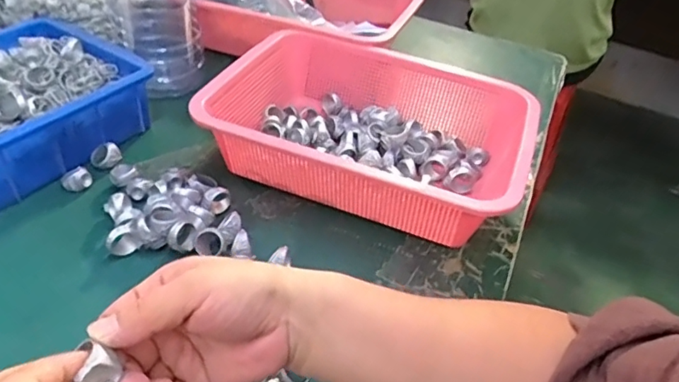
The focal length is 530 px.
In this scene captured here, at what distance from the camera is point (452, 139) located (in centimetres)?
57.3

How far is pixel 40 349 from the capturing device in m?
0.39

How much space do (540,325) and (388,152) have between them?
0.832 ft

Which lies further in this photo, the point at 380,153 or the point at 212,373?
the point at 380,153

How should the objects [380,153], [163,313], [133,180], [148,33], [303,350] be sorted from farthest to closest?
[148,33], [380,153], [133,180], [303,350], [163,313]

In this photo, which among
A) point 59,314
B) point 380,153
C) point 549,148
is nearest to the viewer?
point 59,314

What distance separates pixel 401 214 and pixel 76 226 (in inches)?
11.16

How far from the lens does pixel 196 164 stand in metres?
0.53

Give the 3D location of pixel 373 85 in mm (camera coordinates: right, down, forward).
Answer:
(39, -119, 597)

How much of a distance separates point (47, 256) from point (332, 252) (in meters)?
0.24

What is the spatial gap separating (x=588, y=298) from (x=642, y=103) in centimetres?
122.8

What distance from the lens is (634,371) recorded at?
0.28m

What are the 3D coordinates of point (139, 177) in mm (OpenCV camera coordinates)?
(-182, -12, 480)

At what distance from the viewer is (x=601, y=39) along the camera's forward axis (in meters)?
1.20

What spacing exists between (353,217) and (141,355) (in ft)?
0.82

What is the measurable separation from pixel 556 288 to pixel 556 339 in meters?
1.23

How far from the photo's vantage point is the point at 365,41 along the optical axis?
0.59m

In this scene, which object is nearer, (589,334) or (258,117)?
(589,334)

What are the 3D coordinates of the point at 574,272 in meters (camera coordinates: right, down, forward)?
(0.667, 0.232, 1.492)

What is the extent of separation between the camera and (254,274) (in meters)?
0.28

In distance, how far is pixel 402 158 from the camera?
540 millimetres

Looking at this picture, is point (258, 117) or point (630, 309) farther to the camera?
point (258, 117)

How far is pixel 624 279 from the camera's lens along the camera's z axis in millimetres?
1485
